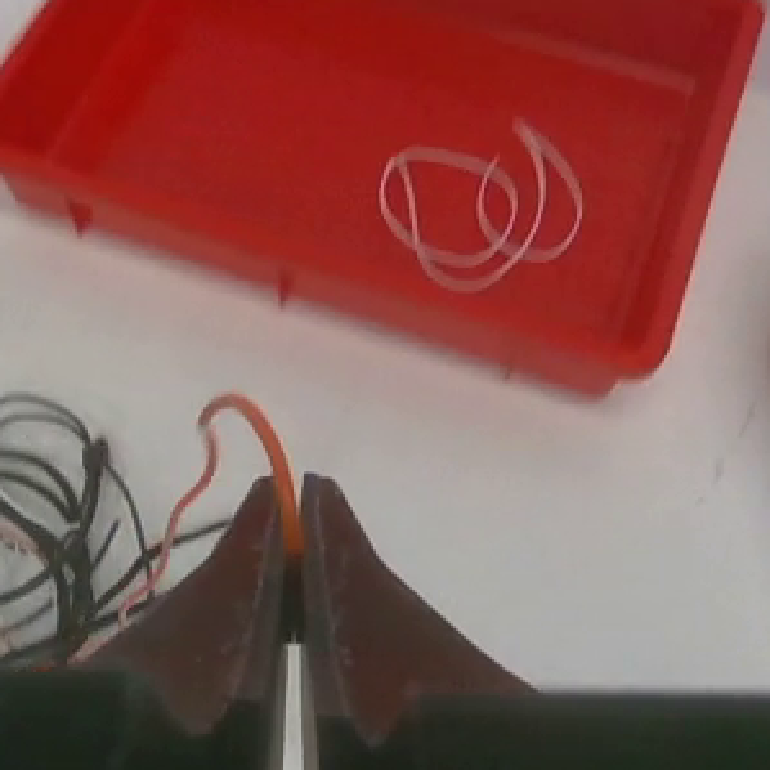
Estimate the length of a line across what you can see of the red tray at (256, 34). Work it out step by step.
True size ≈ 43.4 cm
Edge pixels: (42, 11), (708, 203)
Apparent size = sqrt((708 - 42)^2 + (203 - 11)^2) = 693 px
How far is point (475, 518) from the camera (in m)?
0.57
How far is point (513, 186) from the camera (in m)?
0.66
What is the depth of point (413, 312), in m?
0.56
